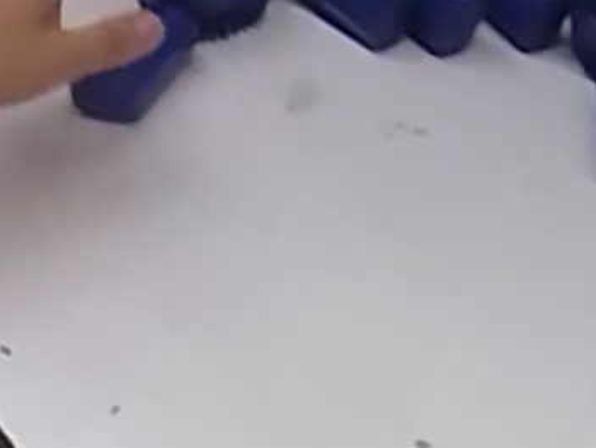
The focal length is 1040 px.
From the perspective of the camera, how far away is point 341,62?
2.253 feet

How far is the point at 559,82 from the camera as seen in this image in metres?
0.605

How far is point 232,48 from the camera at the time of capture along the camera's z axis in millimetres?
693

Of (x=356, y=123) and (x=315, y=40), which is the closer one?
(x=356, y=123)

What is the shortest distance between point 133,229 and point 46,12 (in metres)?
0.143

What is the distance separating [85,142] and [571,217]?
0.909ft

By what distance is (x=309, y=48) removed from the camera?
70.1 cm

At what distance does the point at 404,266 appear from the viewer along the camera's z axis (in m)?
0.568

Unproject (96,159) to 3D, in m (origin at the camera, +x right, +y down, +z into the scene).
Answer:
(-0.116, -0.037, 0.608)

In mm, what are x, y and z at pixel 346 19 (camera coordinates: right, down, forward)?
(32, -134, 688)

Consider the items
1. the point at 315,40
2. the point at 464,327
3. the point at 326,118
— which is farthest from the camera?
the point at 315,40

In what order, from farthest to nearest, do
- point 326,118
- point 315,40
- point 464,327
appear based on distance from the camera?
point 315,40 → point 326,118 → point 464,327

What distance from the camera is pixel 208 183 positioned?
60.4cm

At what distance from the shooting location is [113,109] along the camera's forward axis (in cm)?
60.1

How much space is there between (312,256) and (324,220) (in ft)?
0.070

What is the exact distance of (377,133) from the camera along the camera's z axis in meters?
0.617

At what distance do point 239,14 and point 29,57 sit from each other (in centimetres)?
19.3

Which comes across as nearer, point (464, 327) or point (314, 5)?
point (464, 327)

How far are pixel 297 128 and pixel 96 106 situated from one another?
0.116 metres

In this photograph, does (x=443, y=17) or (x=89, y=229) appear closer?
(x=89, y=229)

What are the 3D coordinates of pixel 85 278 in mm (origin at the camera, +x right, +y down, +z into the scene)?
(-118, 31, 589)

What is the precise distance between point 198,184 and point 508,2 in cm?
25.2

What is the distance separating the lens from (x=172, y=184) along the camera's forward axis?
602 mm
